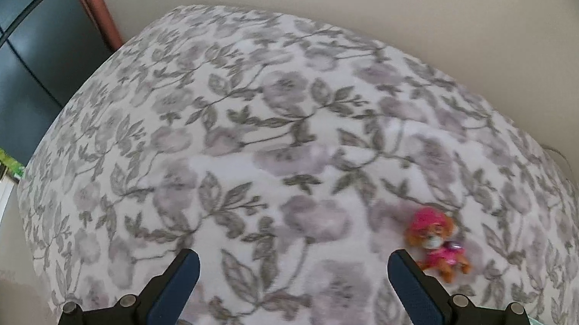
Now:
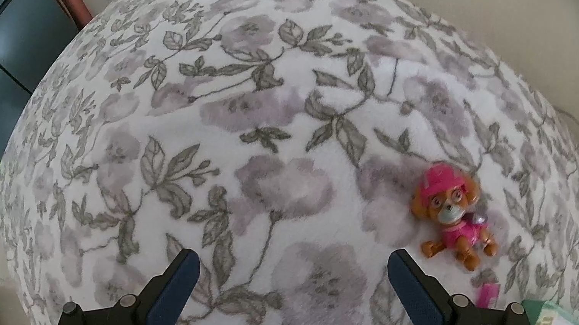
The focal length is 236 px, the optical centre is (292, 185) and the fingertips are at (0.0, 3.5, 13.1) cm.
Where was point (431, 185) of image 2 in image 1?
[419, 221]
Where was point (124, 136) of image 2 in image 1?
[183, 169]
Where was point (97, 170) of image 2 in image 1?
[152, 192]
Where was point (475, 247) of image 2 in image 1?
[453, 267]
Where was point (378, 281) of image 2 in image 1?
[380, 289]
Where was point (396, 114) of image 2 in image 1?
[399, 167]
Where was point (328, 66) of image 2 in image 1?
[350, 126]
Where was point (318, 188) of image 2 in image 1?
[339, 221]
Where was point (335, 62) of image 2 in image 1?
[355, 122]
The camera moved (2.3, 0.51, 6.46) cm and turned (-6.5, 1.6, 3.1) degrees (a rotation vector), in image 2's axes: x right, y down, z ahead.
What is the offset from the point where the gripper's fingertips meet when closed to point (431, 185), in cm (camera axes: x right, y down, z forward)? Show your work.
Match in image 1: (419, 221)
Lens distortion: too large to triangulate
Depth ~ 12.9 cm
Right of the camera ~ 8.7 cm
Down from the camera ~ 0.0 cm
Offset = (right, down, depth) - fingertips = (8.7, 0.0, 12.9) - (0.0, 3.5, 13.1) = (8.7, -3.5, -0.2) cm
Between the fingers? no
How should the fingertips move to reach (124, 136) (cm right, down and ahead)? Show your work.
Match in image 1: (183, 169)
Lens distortion: too large to triangulate
Depth ~ 17.3 cm
Right of the camera ~ -15.5 cm
Down from the camera ~ -4.5 cm
Offset = (right, down, depth) - fingertips = (-15.5, -4.5, 17.3) - (0.0, 3.5, 13.1) = (-15.5, -8.0, 4.2) cm
Between the fingers? no
